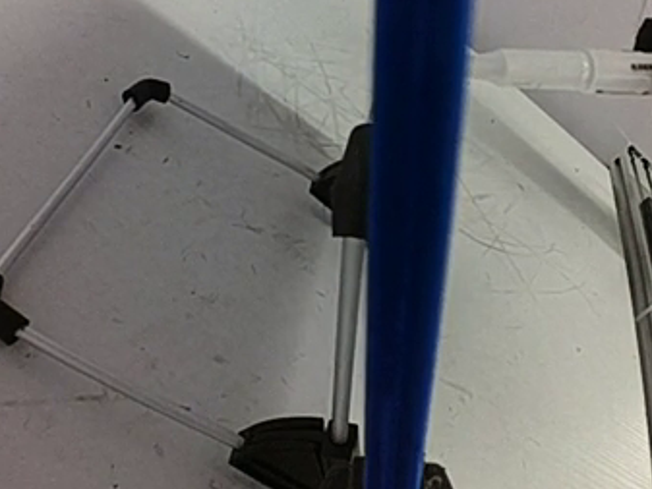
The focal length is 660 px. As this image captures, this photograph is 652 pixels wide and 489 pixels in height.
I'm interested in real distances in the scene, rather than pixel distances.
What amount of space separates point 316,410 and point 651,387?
29.2cm

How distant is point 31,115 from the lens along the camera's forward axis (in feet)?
0.888

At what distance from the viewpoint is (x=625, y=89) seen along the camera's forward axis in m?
0.137

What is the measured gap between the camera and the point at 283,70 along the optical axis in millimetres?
422

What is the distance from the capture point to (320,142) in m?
0.393

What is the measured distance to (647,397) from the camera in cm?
42.1

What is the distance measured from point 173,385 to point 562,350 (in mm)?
264

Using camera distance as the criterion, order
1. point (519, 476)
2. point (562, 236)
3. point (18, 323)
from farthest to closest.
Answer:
point (562, 236) → point (519, 476) → point (18, 323)

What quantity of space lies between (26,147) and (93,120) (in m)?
0.043

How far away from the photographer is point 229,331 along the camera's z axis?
0.265 meters

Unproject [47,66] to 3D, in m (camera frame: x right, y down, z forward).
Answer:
(-0.137, -0.082, 0.294)

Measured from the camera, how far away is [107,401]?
0.701 ft

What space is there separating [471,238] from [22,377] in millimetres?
300

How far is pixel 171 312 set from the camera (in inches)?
9.98

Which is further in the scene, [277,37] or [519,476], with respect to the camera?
[277,37]

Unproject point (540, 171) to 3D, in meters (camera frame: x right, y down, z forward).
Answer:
(0.199, -0.066, 0.585)

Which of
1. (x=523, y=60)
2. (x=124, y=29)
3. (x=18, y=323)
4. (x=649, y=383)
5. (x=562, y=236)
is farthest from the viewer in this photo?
(x=562, y=236)

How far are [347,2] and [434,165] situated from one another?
56.0cm

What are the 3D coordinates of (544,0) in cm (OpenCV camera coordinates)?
(24.4, -27.0, 67.1)

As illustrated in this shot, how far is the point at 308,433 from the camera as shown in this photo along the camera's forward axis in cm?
23.4

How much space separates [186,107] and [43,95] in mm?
82

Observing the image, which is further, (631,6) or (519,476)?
(631,6)
